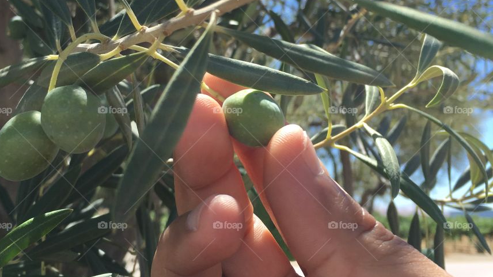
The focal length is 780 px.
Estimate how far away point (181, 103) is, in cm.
18.3
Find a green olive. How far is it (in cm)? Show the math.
Pixel: (253, 117)
Endpoints: (224, 99), (276, 131)
Span in pixels = √((276 − 224)² + (131 − 99)²) = 61 px
Actual span ≈ 1.8 cm
Distance = focal length × actual span / span in pixels = 780 × 1.8 / 61 = 23.0 cm
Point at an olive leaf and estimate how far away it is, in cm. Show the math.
Pixel: (162, 129)
Endpoints: (119, 220), (211, 29)
Span in pixels = √((211 − 119)² + (220 − 29)²) = 212 px
Actual span ≈ 5.0 cm
Distance = focal length × actual span / span in pixels = 780 × 5.0 / 212 = 18.4 cm
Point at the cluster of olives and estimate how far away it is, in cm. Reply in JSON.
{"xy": [50, 128], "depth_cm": 20.9}
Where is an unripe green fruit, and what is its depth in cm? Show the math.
Pixel: (23, 147)
Endpoints: (9, 179), (37, 110)
Span in pixels = √((37 − 9)² + (179 − 110)²) = 74 px
Actual span ≈ 2.1 cm
Distance = focal length × actual span / span in pixels = 780 × 2.1 / 74 = 22.1 cm
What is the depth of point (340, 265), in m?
0.260
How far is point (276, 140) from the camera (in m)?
0.239
